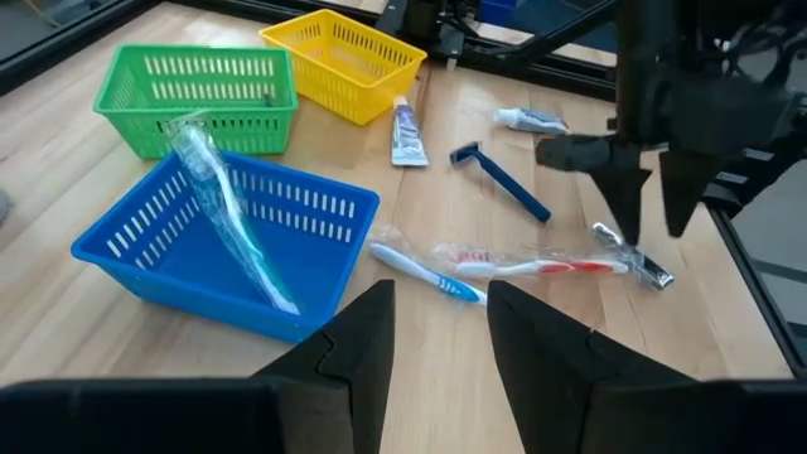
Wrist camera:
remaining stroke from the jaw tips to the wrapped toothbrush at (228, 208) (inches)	6.6
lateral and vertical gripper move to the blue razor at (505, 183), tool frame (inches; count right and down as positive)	3.3, 1.5
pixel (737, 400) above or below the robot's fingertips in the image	below
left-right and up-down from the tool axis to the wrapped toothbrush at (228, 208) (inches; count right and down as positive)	-5.2, 1.0
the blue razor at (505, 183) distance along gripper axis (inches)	11.6
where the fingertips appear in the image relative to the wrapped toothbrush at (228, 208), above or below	below
